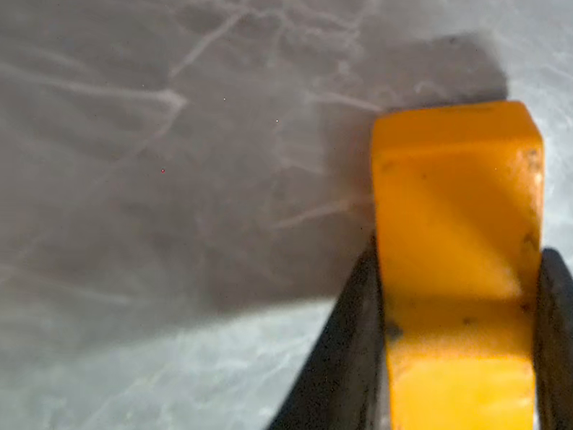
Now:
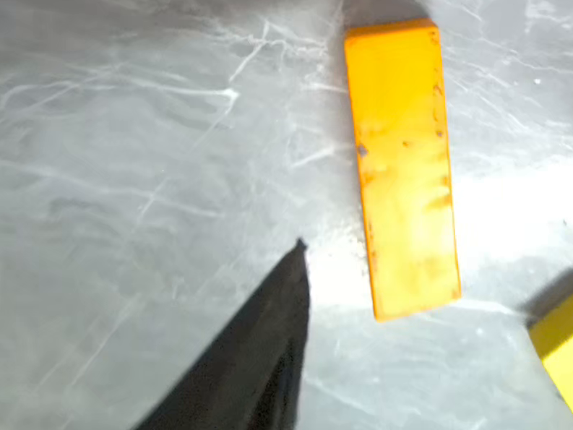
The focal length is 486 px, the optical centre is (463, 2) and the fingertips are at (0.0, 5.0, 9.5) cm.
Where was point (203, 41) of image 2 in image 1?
out of view
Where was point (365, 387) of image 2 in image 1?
out of view
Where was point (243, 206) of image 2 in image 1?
[181, 287]
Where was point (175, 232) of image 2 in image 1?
[51, 328]
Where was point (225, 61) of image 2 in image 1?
[166, 38]
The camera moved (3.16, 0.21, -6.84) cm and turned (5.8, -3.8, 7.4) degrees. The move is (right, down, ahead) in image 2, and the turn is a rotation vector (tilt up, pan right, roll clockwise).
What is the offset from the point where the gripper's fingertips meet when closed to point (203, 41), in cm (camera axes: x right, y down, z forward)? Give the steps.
In image 1: out of view, so can't triangulate
Depth by eye ≈ 14.3 cm
Right of the camera = (x - centre x) · depth / focal length = (203 - 463) · 14.3 / 486 = -7.7 cm
Down from the camera = (y - centre y) · depth / focal length = (41 - 2) · 14.3 / 486 = 1.1 cm
Offset = (right, down, depth) - fingertips = (-7.7, 1.1, 14.3) - (0.0, 5.0, 9.5) = (-7.7, -3.9, 4.8) cm
Between the fingers? no
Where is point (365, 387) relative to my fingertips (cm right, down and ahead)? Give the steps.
In image 1: out of view, so can't triangulate
Depth by eye ≈ 17.1 cm
Right of the camera ≈ -3.4 cm
Down from the camera ≈ 12.7 cm
Offset = (right, down, depth) - fingertips = (-3.4, 12.7, 17.1) - (0.0, 5.0, 9.5) = (-3.4, 7.7, 7.6) cm
Between the fingers? no
